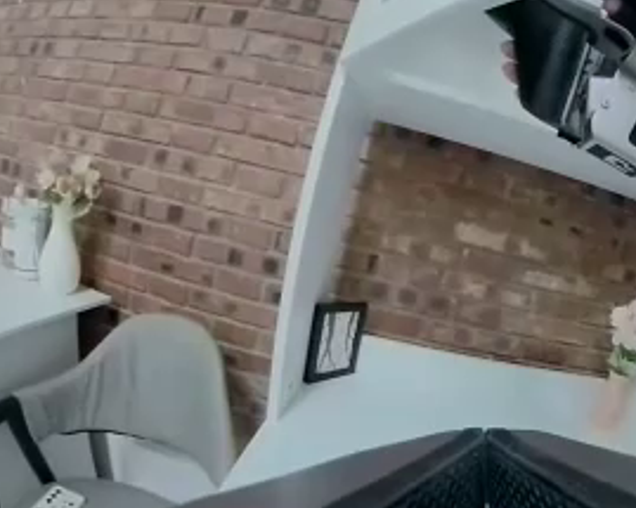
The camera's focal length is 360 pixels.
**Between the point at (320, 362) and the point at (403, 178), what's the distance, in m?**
0.408 meters

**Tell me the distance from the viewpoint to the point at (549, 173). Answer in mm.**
653 millimeters

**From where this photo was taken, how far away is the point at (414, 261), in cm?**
76.0 centimeters

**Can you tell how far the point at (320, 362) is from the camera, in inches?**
26.7 inches

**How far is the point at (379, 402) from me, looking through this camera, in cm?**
63.4 centimeters

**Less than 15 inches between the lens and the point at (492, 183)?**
No

